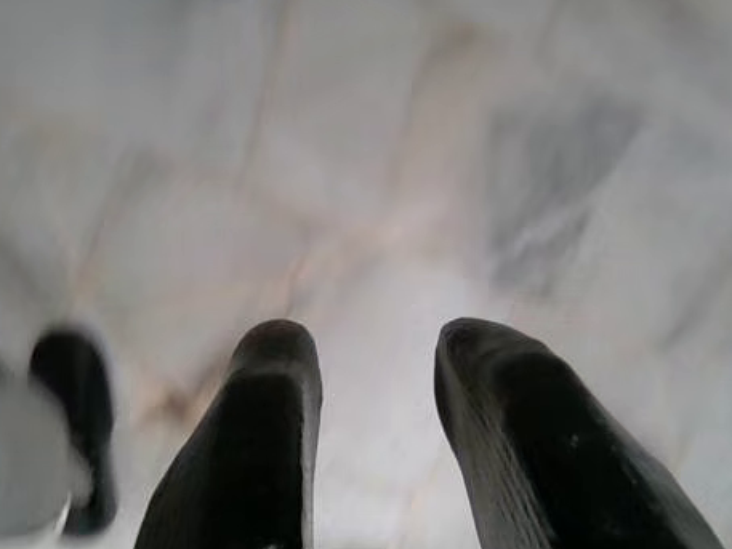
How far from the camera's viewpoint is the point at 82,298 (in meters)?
0.593

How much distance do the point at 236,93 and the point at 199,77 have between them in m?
0.039

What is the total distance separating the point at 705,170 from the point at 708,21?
0.630 feet

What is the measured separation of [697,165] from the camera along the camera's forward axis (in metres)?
0.825

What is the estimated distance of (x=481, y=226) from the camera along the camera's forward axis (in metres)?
0.702

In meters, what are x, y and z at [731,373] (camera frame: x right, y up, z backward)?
(0.444, -0.122, -0.821)

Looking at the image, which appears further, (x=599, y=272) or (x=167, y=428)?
(x=599, y=272)

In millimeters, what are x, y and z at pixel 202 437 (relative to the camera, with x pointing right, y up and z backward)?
(-17, -17, -67)

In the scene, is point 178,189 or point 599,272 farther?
point 599,272

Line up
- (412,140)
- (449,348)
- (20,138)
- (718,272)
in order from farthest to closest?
(718,272)
(412,140)
(20,138)
(449,348)

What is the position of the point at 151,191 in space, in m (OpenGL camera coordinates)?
(-0.209, 0.081, -0.613)

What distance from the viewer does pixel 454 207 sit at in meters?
0.694

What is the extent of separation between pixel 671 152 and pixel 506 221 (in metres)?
0.257

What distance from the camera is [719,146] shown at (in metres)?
0.839

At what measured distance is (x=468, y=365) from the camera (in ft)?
0.272

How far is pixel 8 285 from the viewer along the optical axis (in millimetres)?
577

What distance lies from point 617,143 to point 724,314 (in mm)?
249

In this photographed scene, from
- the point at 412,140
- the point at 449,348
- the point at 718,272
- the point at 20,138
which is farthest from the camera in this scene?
the point at 718,272

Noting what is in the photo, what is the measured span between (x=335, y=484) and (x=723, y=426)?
1.629 ft

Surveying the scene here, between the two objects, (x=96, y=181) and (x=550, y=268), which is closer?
(x=96, y=181)

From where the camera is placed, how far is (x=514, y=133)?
2.403 ft

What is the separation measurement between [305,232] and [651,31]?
0.518m

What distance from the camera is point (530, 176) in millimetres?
730
